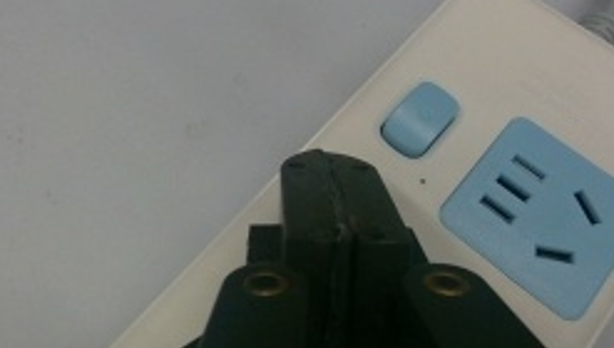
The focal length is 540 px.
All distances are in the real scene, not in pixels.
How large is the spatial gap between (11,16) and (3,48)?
0.040 ft

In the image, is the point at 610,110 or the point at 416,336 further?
the point at 610,110

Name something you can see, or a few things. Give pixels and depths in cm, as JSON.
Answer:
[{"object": "power strip", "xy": [523, 180], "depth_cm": 11.8}, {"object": "blue switch", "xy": [418, 115], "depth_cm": 12.1}, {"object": "blue socket", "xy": [548, 210], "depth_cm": 11.6}]

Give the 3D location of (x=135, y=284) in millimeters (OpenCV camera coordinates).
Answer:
(-43, 28, 134)

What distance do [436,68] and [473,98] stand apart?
1.1 cm

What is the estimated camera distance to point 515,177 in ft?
0.39

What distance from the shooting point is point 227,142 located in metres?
0.15

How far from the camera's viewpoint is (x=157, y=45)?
0.530ft

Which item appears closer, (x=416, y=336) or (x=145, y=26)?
(x=416, y=336)

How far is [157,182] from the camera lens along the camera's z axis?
0.475ft

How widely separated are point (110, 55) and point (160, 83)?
19 mm

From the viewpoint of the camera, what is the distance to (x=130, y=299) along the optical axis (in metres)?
0.13

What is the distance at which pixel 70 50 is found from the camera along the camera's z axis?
159 millimetres

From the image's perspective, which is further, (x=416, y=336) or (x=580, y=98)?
(x=580, y=98)

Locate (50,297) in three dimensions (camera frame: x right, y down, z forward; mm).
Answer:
(-64, 31, 131)

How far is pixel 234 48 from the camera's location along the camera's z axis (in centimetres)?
16.3

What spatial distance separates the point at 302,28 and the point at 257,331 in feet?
0.40

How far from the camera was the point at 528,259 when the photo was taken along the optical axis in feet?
0.37
